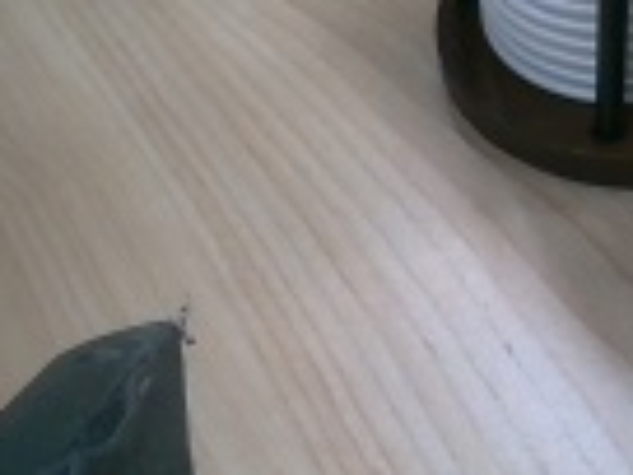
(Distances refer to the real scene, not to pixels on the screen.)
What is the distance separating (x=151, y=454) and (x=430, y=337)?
0.462ft

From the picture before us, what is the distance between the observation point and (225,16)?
31.5cm

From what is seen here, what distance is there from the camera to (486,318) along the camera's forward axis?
0.22 metres

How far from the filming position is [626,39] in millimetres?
213

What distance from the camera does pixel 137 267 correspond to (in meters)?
0.26

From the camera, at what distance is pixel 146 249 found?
261 millimetres

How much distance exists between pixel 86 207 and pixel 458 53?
0.343 feet

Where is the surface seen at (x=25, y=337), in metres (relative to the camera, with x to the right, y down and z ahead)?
(-0.068, 0.024, 0.251)

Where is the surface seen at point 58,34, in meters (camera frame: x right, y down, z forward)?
(-0.076, -0.060, 0.326)

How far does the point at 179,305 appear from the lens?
0.25m

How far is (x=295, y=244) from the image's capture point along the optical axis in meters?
0.25

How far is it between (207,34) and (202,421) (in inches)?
5.21

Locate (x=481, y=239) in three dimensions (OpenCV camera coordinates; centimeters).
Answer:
(4.0, 0.1, 23.9)

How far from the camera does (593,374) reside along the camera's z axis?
209 mm

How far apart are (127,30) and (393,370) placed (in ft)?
0.50

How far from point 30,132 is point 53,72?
0.081 ft

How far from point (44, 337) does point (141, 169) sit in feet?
0.18

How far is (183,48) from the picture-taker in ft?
1.01
